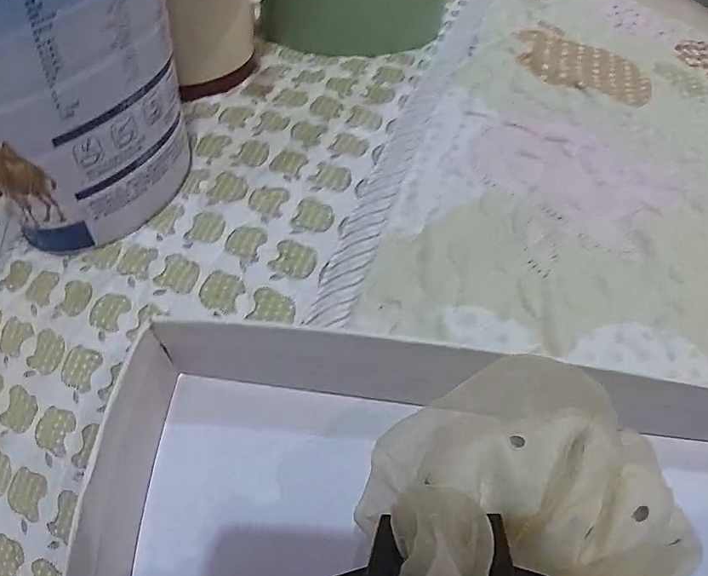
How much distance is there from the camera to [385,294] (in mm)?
208

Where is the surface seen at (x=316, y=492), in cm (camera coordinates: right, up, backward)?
(-1.3, -6.4, -15.8)

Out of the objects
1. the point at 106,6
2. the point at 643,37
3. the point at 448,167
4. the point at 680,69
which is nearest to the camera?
the point at 106,6

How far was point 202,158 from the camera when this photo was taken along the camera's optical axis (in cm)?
25.7

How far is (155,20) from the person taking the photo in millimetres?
182

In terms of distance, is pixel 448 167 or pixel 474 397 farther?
pixel 448 167

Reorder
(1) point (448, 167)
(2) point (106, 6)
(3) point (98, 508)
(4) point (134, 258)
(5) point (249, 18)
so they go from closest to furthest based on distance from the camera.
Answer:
(3) point (98, 508) < (2) point (106, 6) < (4) point (134, 258) < (1) point (448, 167) < (5) point (249, 18)

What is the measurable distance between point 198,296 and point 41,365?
0.074 metres

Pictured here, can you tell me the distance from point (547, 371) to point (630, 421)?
2.36 inches

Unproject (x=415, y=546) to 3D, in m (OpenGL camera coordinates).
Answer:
(0.012, -0.052, -0.097)

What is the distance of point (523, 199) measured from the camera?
24.5 cm

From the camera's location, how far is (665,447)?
166mm

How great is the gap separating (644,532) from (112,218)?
232mm

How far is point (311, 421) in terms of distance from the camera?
17.3 cm

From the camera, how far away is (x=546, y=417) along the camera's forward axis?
123 mm

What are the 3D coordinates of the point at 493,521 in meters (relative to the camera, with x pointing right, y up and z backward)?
(0.029, -0.050, -0.102)

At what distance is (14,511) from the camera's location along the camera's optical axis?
0.499 feet

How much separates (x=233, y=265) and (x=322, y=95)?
5.13 inches

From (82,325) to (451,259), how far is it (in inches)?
6.22

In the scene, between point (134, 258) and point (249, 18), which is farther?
point (249, 18)

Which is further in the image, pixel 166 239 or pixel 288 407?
pixel 166 239

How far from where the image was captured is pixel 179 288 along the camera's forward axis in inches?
8.23

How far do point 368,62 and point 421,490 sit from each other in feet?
0.929
